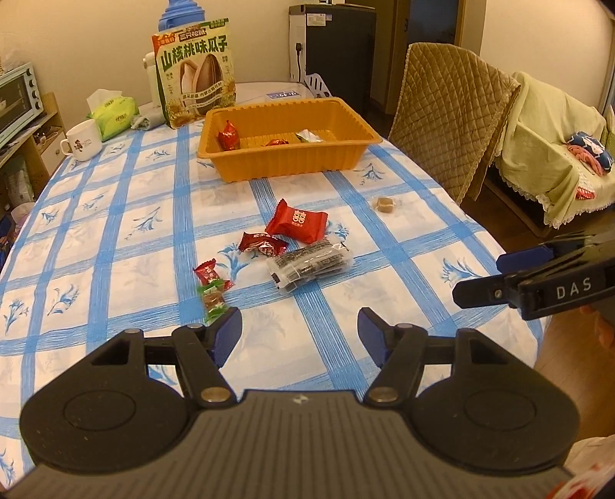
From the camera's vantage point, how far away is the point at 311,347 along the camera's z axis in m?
0.25

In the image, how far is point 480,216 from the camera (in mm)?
1524

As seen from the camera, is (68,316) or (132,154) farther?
(132,154)

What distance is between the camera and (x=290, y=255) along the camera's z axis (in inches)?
11.81

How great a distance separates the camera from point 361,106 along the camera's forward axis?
1124mm

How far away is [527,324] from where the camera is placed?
0.811 feet

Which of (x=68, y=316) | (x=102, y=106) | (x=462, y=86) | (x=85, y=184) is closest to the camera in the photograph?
(x=68, y=316)

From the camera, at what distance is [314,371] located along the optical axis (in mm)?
231

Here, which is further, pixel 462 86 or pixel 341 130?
pixel 462 86

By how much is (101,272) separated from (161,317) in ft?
0.40

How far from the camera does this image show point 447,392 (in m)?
0.06

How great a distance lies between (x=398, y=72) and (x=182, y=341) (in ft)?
10.19

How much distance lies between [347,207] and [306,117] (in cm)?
26.5

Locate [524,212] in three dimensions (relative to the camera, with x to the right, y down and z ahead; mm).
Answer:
(1494, -199, 1477)

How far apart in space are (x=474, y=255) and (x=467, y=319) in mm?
103

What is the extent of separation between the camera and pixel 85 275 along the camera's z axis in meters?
0.30

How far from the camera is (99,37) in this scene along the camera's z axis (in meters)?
0.80

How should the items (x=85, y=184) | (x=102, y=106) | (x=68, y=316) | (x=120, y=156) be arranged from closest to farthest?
(x=68, y=316) → (x=85, y=184) → (x=120, y=156) → (x=102, y=106)

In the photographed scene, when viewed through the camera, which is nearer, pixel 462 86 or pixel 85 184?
pixel 85 184

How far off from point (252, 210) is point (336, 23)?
943 millimetres

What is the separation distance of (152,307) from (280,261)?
14.9 centimetres

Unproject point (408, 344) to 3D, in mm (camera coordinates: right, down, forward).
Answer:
(34, 32, 83)

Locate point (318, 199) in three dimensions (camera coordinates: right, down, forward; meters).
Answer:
(0.026, -0.062, 0.402)
